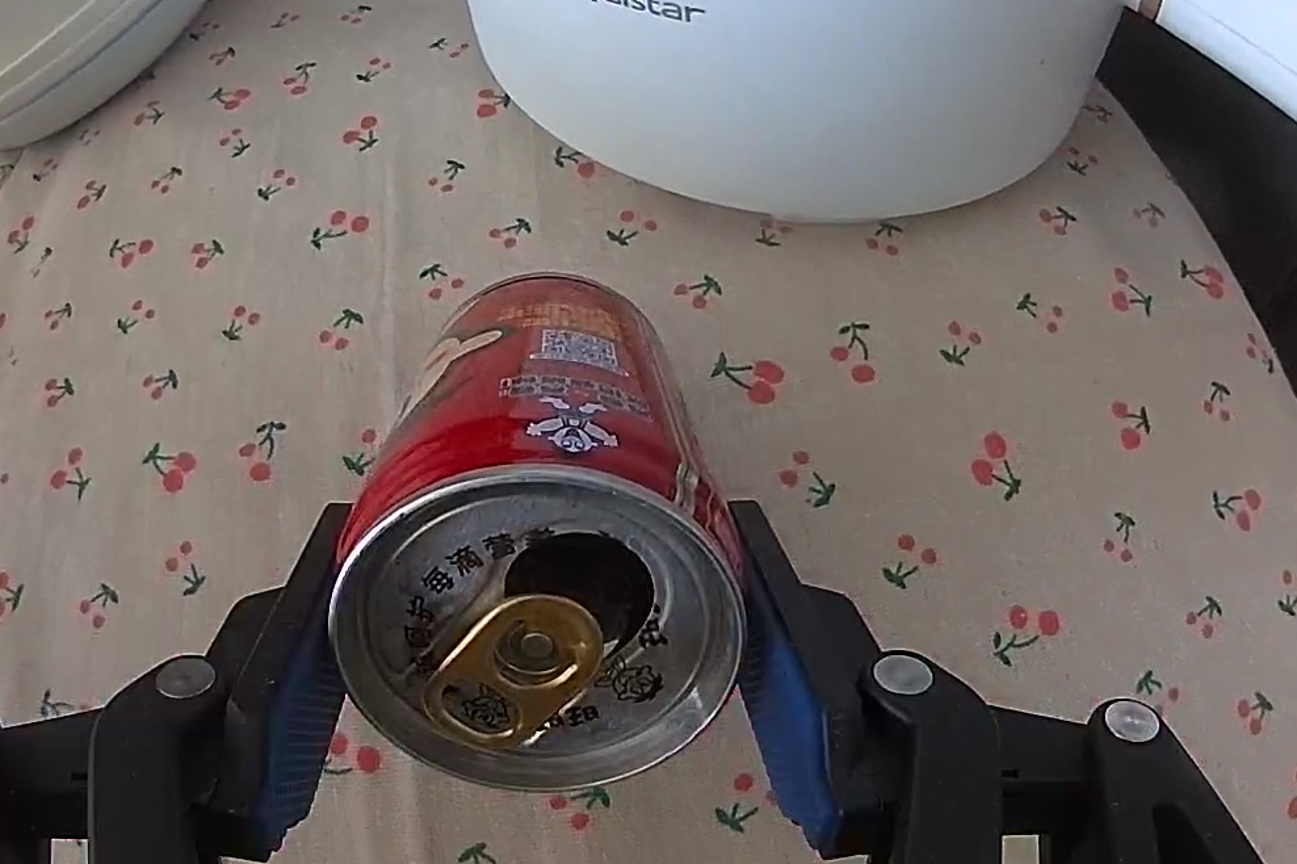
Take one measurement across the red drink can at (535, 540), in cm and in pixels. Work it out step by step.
Real span ≈ 4.8 cm
Opposite edges: (330, 624), (705, 471)
Span in pixels = √((705 − 330)² + (624 − 471)²) = 405 px
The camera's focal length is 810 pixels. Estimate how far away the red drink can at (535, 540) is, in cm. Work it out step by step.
Depth = focal length × real span / span in pixels = 810 × 4.8 / 405 = 9.6 cm
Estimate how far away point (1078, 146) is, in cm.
21.9
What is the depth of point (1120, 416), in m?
0.170
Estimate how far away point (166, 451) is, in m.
0.202
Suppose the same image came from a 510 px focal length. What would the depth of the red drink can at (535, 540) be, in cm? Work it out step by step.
Depth = focal length × real span / span in pixels = 510 × 4.8 / 405 = 6.0 cm
